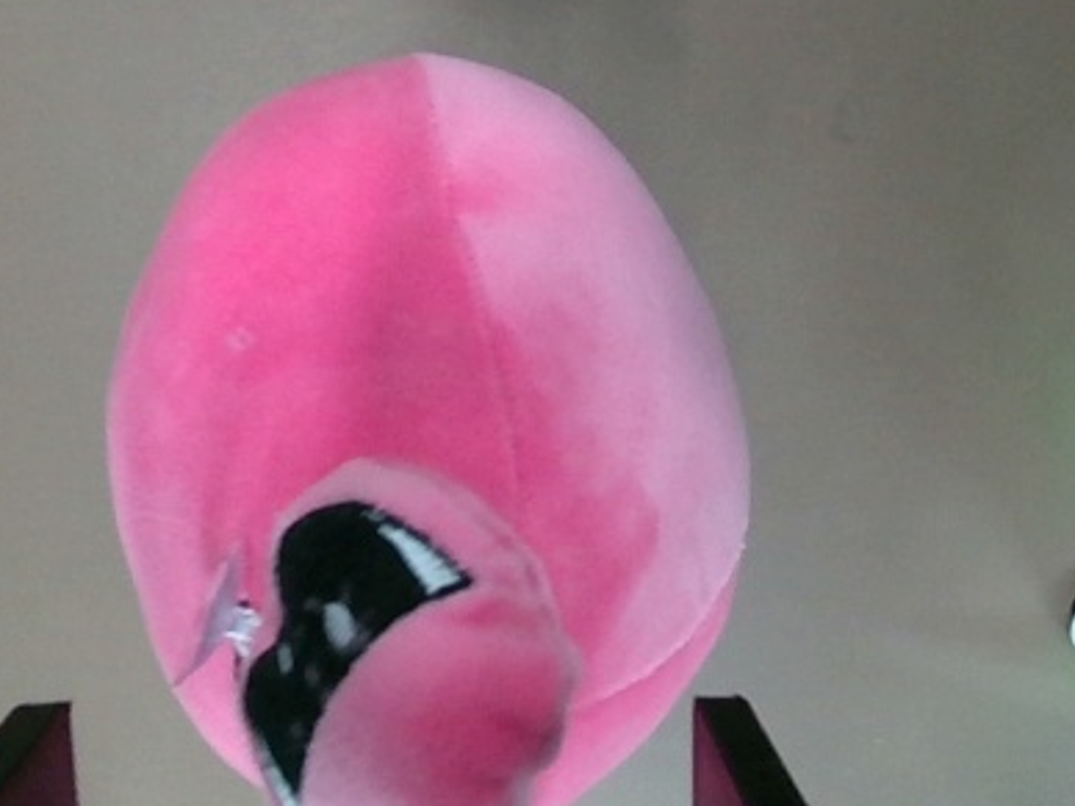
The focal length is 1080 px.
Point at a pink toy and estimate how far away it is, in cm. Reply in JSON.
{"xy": [428, 433], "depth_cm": 18.9}
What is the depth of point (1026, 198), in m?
0.554
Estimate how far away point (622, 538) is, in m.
0.198
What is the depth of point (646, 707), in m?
0.211
